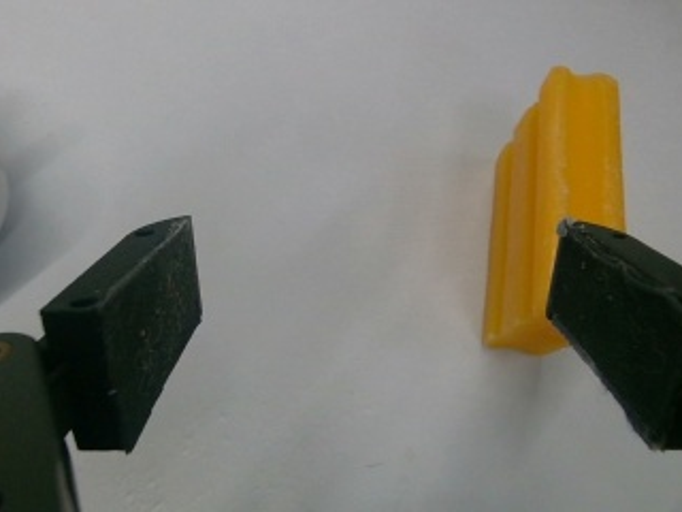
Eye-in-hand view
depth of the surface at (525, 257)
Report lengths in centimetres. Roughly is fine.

About 18 centimetres.

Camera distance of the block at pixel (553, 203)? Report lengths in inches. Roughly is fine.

About 7 inches.

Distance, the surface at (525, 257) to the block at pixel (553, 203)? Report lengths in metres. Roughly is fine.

About 0.02 metres.

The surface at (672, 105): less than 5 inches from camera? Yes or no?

No.

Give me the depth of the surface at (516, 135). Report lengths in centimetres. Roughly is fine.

About 23 centimetres.

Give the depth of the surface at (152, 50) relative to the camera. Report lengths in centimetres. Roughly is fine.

About 28 centimetres.

